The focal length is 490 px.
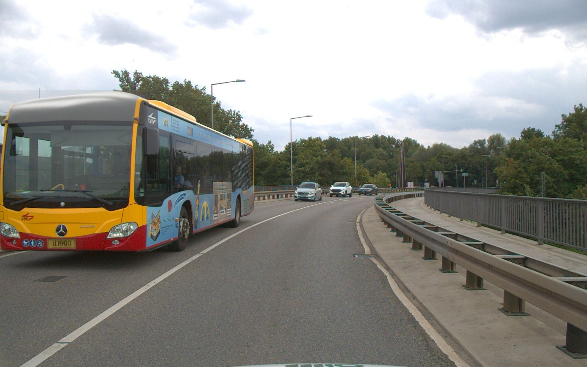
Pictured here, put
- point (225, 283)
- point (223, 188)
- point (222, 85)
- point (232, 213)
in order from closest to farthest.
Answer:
point (225, 283), point (223, 188), point (232, 213), point (222, 85)

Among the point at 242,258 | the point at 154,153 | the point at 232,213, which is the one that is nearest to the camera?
the point at 154,153

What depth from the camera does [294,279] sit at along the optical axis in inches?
307

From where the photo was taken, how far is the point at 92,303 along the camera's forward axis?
234 inches

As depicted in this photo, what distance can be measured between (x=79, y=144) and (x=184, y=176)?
257 centimetres

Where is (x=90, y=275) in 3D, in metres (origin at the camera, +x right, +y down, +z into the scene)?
(-3.31, 1.44, 7.88)

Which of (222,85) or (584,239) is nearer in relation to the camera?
(584,239)

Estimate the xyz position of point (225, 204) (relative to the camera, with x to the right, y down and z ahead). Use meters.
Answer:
(-2.16, 0.68, 14.70)

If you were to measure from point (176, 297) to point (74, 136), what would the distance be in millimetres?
4502

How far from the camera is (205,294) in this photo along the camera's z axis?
6.60m

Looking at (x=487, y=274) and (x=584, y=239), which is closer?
(x=487, y=274)

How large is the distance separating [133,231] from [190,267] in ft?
4.17

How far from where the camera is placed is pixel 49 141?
980 centimetres

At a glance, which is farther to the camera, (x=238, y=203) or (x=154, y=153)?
(x=238, y=203)

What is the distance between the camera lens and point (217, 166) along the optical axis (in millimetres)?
17347

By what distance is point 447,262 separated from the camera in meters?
8.12

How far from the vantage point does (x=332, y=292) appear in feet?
23.1

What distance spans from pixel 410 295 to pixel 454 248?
99 centimetres

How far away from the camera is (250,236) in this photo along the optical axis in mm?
13739

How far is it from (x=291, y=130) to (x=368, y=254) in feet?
155

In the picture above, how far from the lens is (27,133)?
919cm

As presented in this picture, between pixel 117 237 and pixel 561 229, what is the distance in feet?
28.3

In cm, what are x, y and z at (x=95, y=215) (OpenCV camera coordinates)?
(-363, 60, 884)
